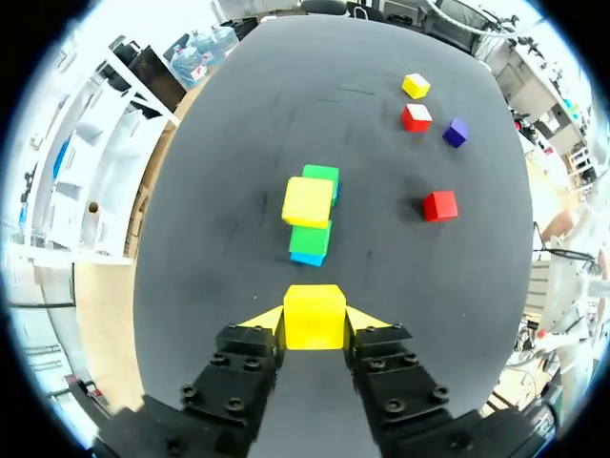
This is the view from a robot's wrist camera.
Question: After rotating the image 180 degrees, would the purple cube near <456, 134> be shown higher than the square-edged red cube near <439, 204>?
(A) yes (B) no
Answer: (B)

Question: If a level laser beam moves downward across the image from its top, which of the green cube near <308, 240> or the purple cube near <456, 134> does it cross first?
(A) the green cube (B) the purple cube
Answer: (B)

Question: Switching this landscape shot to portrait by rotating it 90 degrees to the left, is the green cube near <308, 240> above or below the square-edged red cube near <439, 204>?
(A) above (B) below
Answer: (B)

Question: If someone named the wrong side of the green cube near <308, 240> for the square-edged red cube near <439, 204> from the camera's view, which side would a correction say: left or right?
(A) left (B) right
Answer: (B)

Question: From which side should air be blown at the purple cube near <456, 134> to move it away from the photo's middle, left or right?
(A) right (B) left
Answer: (B)

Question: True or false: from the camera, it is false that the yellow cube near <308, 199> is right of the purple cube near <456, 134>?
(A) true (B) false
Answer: (A)

